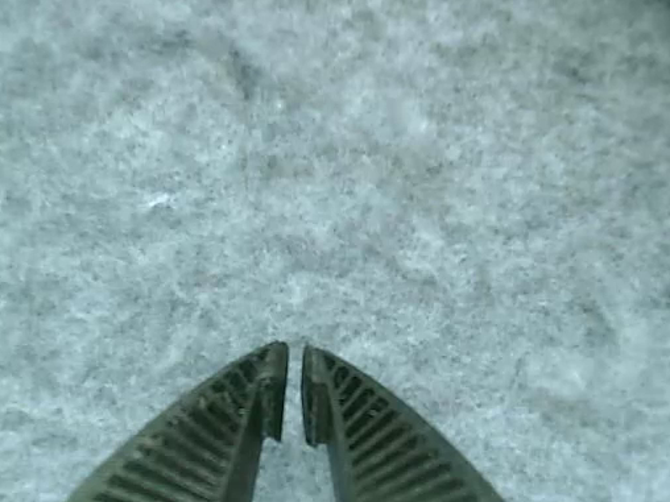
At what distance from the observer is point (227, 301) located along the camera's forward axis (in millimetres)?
138

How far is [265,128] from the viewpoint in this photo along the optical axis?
0.144 metres

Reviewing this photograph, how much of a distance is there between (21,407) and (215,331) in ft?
0.155

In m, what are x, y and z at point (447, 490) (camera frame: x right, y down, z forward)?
(0.016, 0.035, 0.086)

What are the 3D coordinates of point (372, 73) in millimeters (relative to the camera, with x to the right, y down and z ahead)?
(9, -43, 145)

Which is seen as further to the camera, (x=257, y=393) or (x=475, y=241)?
(x=475, y=241)

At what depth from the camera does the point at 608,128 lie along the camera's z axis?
0.140m

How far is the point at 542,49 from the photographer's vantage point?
5.66 inches

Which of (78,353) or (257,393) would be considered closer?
(257,393)

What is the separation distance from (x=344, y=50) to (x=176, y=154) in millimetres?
48

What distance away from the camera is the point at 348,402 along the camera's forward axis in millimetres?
106

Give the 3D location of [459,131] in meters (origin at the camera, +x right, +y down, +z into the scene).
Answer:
(0.030, -0.029, 0.142)

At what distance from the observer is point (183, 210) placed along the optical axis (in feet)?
0.466

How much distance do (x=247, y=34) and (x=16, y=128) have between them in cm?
6.1

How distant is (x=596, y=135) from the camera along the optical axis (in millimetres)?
140

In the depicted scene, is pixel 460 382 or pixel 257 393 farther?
pixel 460 382

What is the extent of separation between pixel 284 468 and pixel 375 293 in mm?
44

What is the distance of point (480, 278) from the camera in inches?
5.39

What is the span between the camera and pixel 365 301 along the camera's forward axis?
0.451 ft

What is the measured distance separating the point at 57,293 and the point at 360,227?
0.073m

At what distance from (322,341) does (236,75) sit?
68 millimetres
